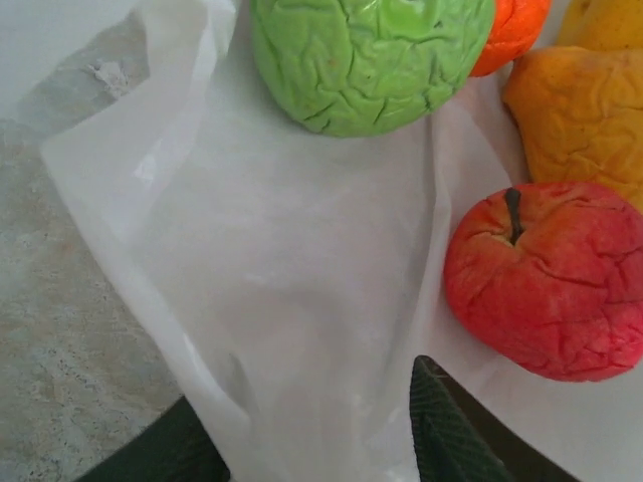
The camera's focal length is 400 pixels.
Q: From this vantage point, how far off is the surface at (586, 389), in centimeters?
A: ~15.9 centimeters
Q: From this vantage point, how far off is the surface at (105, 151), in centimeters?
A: ~11.7 centimeters
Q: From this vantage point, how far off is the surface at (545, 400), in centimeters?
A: ~15.1 centimeters
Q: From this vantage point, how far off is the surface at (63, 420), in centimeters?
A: ~9.7 centimeters
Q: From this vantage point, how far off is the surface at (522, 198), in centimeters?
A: ~12.2 centimeters
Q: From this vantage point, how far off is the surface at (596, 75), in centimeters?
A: ~14.6 centimeters
